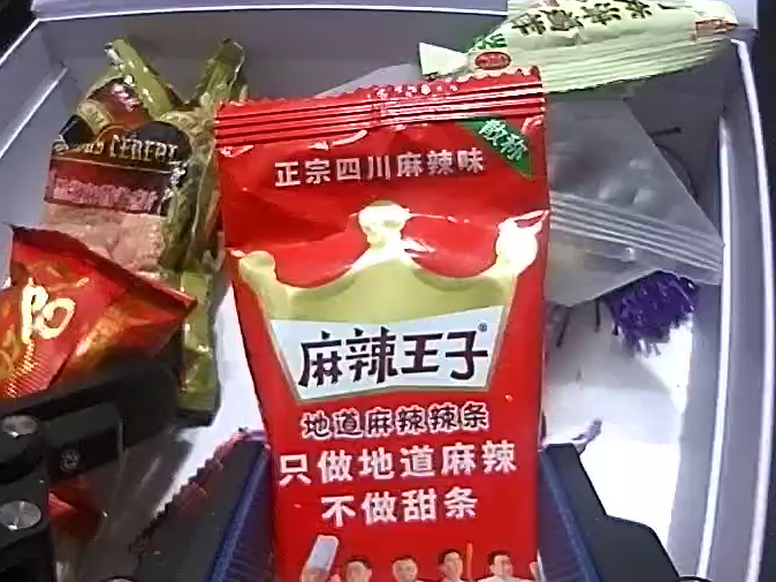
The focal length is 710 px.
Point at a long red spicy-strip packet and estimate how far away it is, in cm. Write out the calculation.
Location: (382, 216)
Endpoints: (269, 443), (539, 418)
Apparent span = √((539 - 269)² + (443 - 418)²) = 271 px
True span ≈ 4.5 cm
Distance from the camera = focal length × true span / apparent span = 710 × 4.5 / 271 = 11.8 cm
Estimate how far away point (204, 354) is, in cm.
17.0
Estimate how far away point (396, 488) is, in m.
0.11
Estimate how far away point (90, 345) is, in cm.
14.2
